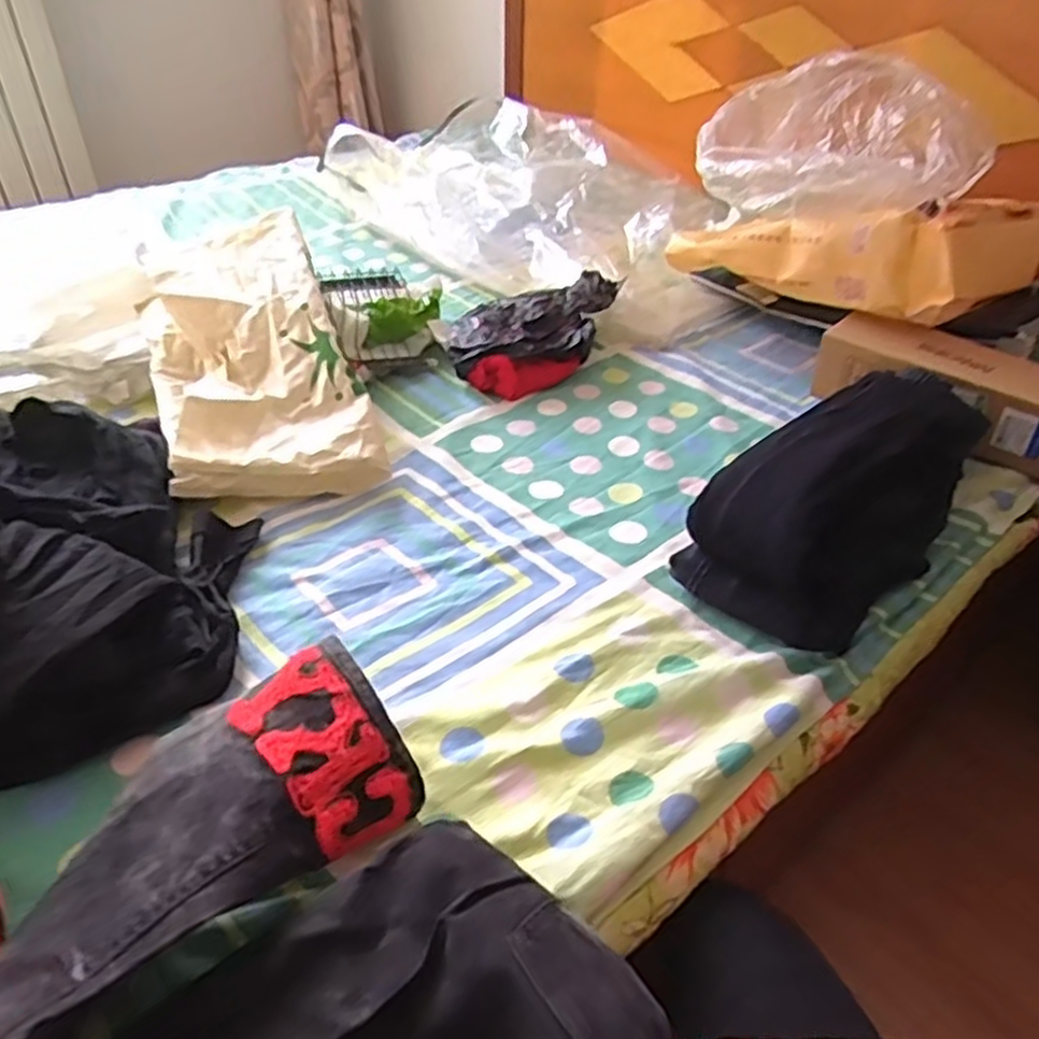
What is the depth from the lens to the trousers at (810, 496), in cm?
78.5
